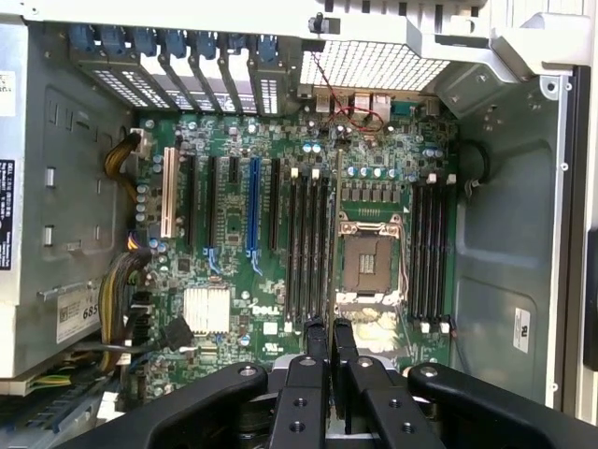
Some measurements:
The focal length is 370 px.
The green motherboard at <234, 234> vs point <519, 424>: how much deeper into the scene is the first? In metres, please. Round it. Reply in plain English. By about 0.29 m.
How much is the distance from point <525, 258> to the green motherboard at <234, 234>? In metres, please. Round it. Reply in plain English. ~0.25 m
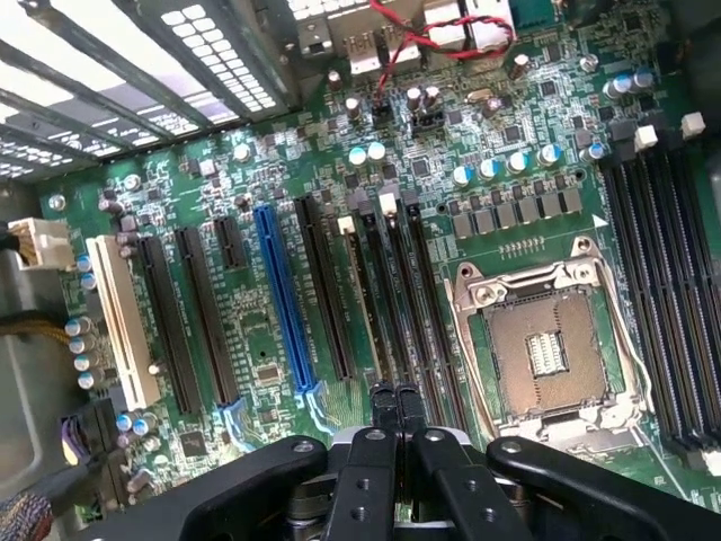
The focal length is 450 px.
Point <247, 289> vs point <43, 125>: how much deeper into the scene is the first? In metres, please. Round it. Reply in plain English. By about 0.05 m.
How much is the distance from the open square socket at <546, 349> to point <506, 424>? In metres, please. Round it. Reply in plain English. ~0.04 m
